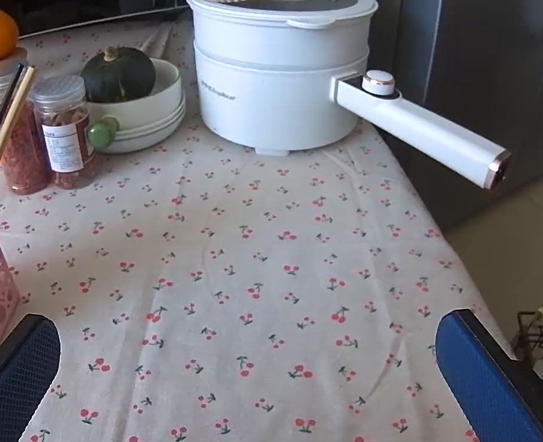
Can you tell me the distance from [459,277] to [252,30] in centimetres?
32.6

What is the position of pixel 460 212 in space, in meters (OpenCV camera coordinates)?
(0.410, -0.011, 0.905)

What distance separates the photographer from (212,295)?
376 millimetres

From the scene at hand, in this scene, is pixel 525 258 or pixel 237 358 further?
pixel 525 258

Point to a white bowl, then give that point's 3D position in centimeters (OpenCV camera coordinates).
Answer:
(153,116), at (-14.2, -12.4, 51.0)

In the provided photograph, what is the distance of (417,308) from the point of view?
0.37 m

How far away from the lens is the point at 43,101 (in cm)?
40.5

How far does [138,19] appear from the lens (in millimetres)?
679

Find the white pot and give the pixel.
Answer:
(285, 77)

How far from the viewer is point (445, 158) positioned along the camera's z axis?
406 mm

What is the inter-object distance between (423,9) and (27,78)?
0.52m

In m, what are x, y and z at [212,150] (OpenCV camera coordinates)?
(-0.074, -0.089, 0.554)

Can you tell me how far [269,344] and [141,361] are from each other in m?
0.10

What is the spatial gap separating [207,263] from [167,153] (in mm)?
197

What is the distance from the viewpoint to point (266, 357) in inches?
13.00

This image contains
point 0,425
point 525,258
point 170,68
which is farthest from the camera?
point 525,258

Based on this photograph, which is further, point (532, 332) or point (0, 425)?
point (532, 332)

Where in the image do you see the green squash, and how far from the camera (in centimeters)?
[120,74], 50.0 centimeters

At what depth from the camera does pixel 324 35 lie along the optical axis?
441mm

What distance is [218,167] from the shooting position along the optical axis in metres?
0.53
